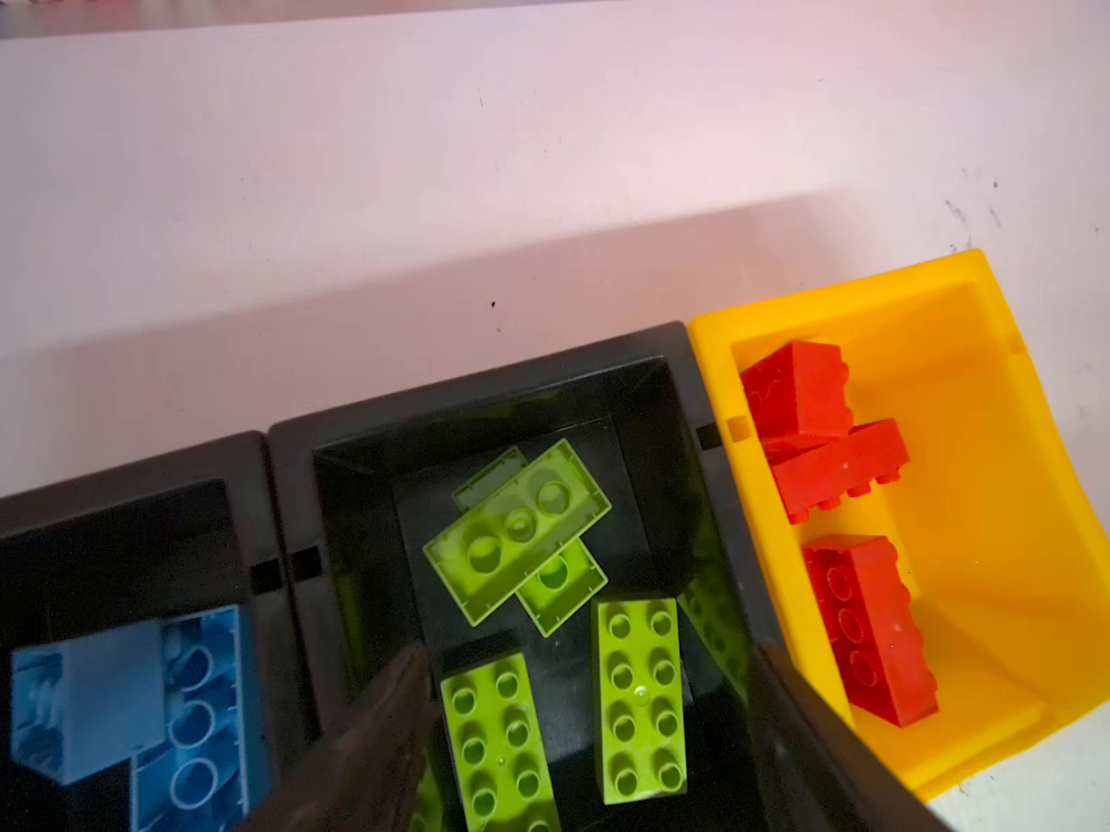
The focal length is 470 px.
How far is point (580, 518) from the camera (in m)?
0.180
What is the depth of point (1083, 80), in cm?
31.9
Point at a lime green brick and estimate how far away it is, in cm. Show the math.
Position in the image: (508, 535)
Edge pixels: (447, 588), (589, 474)
Apparent size = sqrt((589 - 447)^2 + (588 - 474)^2) = 182 px
Real size: about 6.5 cm
Distance from the camera = focal length * real size / apparent size = 470 * 6.5 / 182 = 16.8 cm
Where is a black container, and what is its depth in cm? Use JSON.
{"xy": [40, 544], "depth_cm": 11.7}
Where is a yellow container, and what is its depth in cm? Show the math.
Position in the image: (1030, 616)
Edge pixels: (814, 290), (1019, 750)
Apparent size = sqrt((1019 - 814)^2 + (750 - 290)^2) = 504 px
Real size: about 18.1 cm
Distance from the camera = focal length * real size / apparent size = 470 * 18.1 / 504 = 16.9 cm
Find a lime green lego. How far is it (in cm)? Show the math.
Position in the image: (498, 752)
Edge pixels: (453, 760), (542, 741)
Apparent size = sqrt((542 - 453)^2 + (760 - 741)^2) = 91 px
Real size: about 3.2 cm
Distance from the camera = focal length * real size / apparent size = 470 * 3.2 / 91 = 16.5 cm
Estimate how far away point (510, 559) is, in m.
0.173
